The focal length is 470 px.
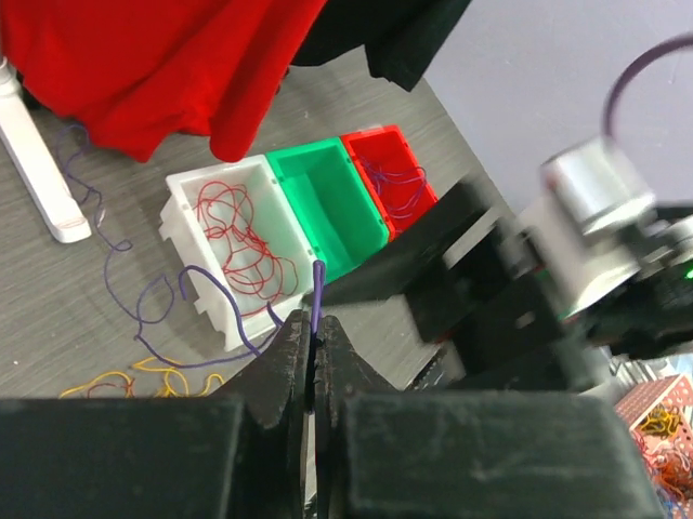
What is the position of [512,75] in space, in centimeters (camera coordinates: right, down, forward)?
(29.1, -32.5, 84.1)

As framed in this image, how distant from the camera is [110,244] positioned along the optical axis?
1.533 feet

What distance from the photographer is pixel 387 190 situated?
2.316 feet

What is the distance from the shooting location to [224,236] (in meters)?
0.542

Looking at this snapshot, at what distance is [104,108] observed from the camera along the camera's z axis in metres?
0.428

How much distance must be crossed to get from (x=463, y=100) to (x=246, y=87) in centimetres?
62.7

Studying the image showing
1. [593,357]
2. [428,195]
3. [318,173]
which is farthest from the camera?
[428,195]

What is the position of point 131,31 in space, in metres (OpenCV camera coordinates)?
(-0.165, -0.175, 0.348)

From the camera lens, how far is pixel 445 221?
10.41 inches

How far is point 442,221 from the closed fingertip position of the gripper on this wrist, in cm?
14.0

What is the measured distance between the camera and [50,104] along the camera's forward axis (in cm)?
43.2

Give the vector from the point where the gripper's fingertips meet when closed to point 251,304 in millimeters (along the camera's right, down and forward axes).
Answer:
(-98, 33, 385)

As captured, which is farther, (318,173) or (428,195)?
(428,195)

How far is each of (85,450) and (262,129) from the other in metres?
0.642

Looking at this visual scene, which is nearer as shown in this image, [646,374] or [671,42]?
[671,42]

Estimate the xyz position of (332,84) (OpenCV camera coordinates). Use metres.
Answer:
(-0.022, -0.280, 0.749)

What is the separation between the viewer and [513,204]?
94.9cm

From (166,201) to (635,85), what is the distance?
0.720m

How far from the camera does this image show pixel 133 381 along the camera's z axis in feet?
1.438

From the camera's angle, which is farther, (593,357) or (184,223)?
(184,223)

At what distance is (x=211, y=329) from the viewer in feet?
1.642

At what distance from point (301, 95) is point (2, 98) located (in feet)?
1.274

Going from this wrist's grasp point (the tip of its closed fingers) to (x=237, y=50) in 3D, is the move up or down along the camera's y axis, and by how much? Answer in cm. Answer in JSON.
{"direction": "up", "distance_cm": 17.9}

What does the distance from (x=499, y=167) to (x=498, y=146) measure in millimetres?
41

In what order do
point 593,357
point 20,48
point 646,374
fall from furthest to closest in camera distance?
point 646,374, point 20,48, point 593,357

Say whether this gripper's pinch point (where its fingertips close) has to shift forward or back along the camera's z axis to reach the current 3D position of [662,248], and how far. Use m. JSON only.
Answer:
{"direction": "forward", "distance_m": 0.053}

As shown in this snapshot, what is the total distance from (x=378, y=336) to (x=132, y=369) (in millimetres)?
316
